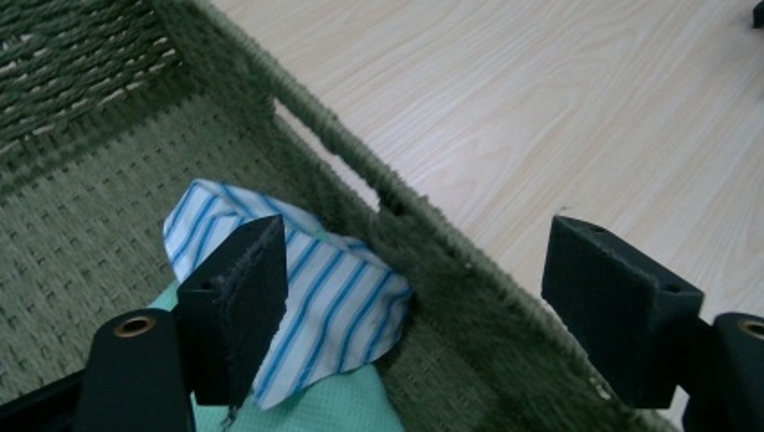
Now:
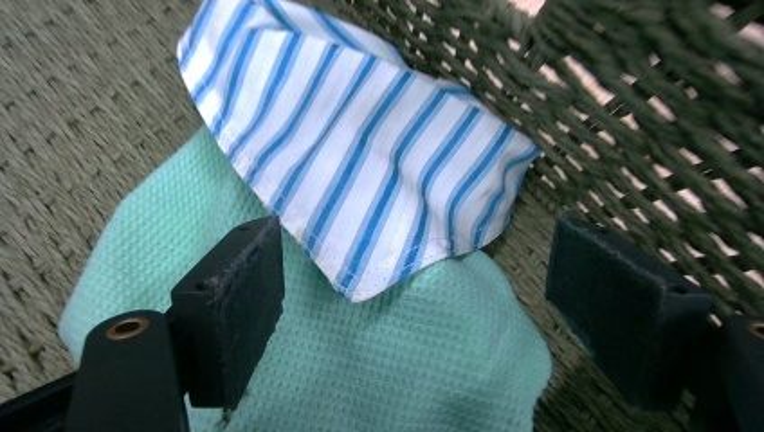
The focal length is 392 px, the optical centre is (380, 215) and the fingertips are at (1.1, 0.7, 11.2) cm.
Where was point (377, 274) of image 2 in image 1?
[280, 389]
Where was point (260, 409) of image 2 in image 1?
out of view
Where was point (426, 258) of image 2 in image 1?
[315, 376]
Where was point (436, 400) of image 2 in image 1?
out of view
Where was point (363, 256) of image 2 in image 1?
[271, 376]
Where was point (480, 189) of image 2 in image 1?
[369, 319]
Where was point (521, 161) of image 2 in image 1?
[401, 296]
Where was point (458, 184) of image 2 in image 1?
[353, 316]
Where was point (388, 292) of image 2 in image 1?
[290, 400]
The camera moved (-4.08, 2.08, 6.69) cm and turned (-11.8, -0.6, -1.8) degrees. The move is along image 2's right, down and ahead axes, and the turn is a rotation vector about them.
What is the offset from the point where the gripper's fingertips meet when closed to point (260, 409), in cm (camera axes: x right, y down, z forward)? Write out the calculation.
Same point in image 1: out of view, so can't triangulate
Depth by eye ≈ 12.5 cm
Right of the camera = (x - centre x) * depth / focal length = (260 - 380) * 12.5 / 392 = -3.8 cm
Down from the camera = (y - centre y) * depth / focal length = (409 - 215) * 12.5 / 392 = 6.2 cm
From the fingertips = (right, down, depth) - fingertips = (-3.8, 6.2, 12.5) - (1.1, 0.7, 11.2) = (-4.9, 5.5, 1.3) cm
Between the fingers? no
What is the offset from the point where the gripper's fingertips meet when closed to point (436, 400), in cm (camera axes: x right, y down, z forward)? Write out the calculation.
Same point in image 1: out of view, so can't triangulate
Depth by eye ≈ 12.0 cm
Right of the camera = (x - centre x) * depth / focal length = (436 - 380) * 12.0 / 392 = 1.7 cm
Down from the camera = (y - centre y) * depth / focal length = (400 - 215) * 12.0 / 392 = 5.7 cm
From the fingertips = (right, down, depth) - fingertips = (1.7, 5.7, 12.0) - (1.1, 0.7, 11.2) = (0.6, 5.0, 0.8) cm
Between the fingers? no
